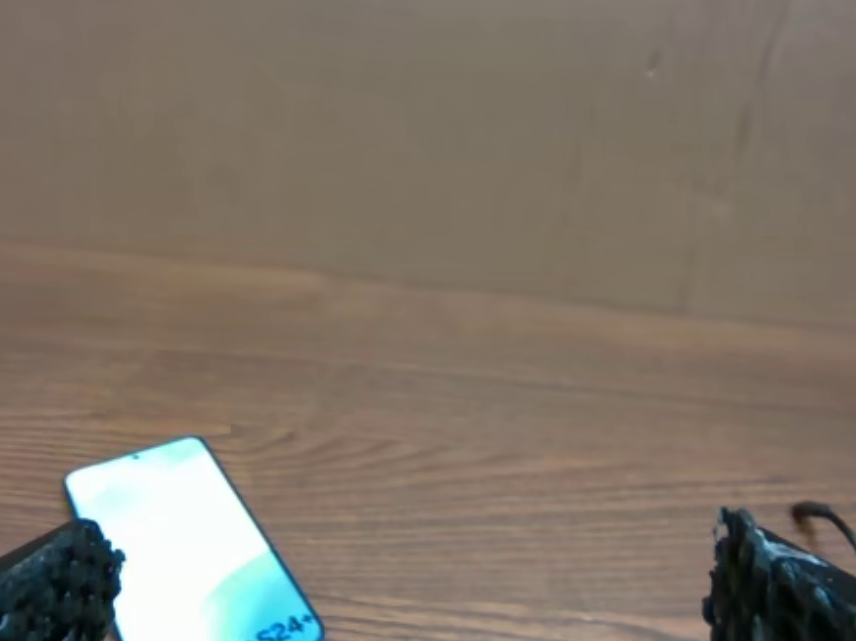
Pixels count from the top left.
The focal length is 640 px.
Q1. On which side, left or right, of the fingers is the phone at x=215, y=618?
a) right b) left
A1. b) left

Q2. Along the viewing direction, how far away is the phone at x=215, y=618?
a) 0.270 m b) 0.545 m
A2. a) 0.270 m

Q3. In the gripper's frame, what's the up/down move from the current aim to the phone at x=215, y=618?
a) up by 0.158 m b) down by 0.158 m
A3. b) down by 0.158 m

